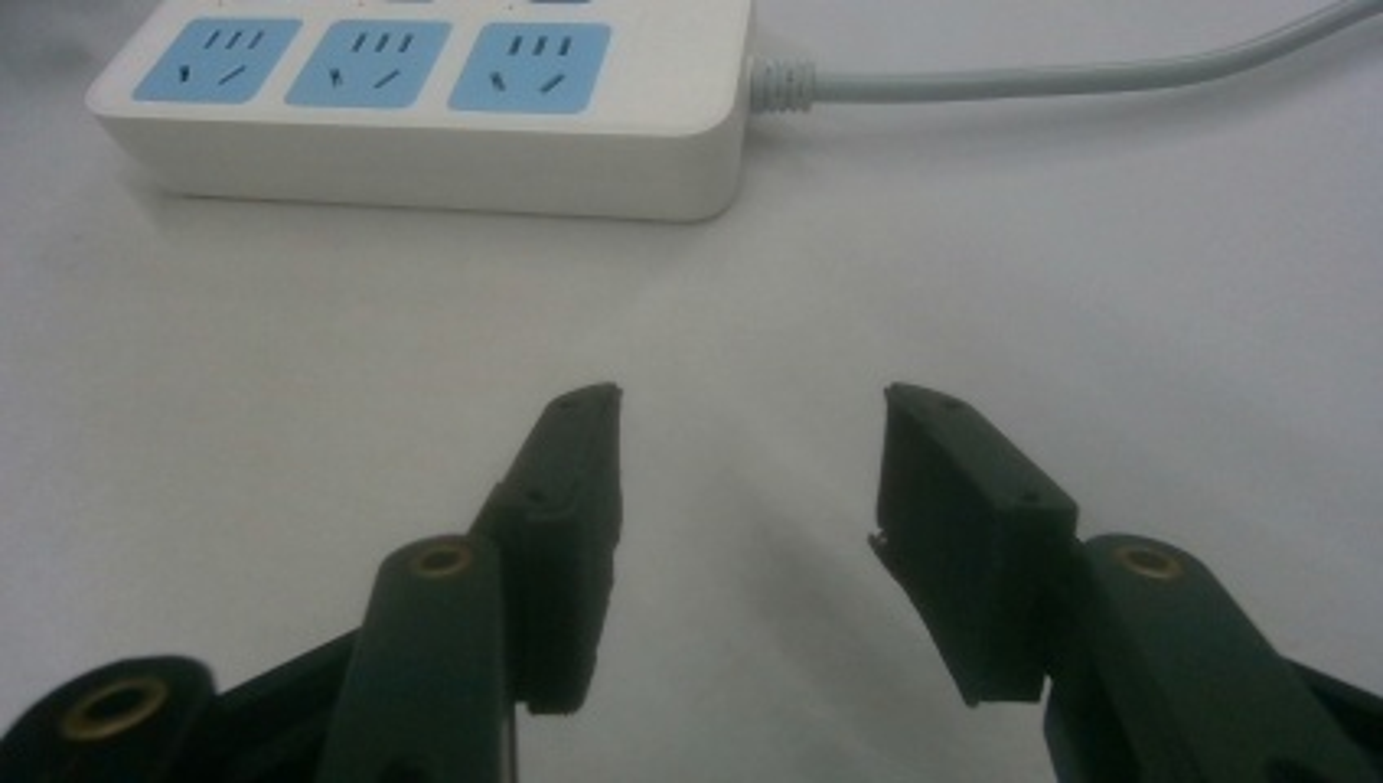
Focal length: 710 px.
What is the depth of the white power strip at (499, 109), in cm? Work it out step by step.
Real size ≈ 16.1 cm
Opposite edges: (92, 109), (745, 109)
Size in pixels = 745 − 92 = 653 px
Distance from the camera = focal length × real size ÷ size in pixels = 710 × 16.1 ÷ 653 = 17.5 cm
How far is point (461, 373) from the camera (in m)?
0.16
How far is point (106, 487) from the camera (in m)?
0.15
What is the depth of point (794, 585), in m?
0.13
